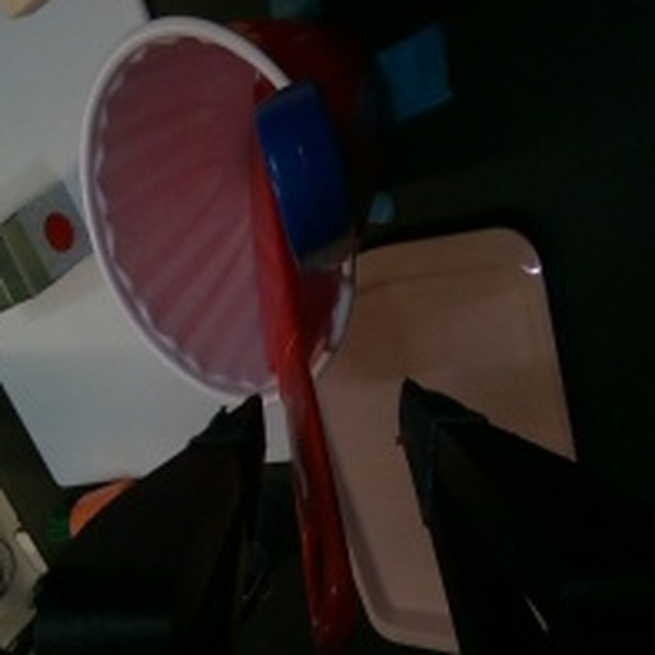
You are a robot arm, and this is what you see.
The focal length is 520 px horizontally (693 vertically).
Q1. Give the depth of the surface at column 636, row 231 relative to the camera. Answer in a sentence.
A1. The camera sees the surface at column 636, row 231 at a depth of 0.213 m.

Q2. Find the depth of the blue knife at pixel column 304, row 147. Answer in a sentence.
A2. From the viewpoint of this photo, the blue knife at pixel column 304, row 147 is 0.108 m away.

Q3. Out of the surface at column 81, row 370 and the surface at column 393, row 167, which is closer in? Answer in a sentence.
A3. Measured from the camera, the closer of the surface at column 81, row 370 and the surface at column 393, row 167 is the surface at column 393, row 167.

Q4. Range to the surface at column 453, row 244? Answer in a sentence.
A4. In camera coordinates, the surface at column 453, row 244 has a depth of 0.237 m.

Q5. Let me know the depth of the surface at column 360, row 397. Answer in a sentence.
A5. The surface at column 360, row 397 appears at a camera distance of 0.294 m.

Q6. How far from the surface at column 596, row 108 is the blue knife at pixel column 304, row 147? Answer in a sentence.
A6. The real-world distance between the blue knife at pixel column 304, row 147 and the surface at column 596, row 108 is approximately 0.147 m.

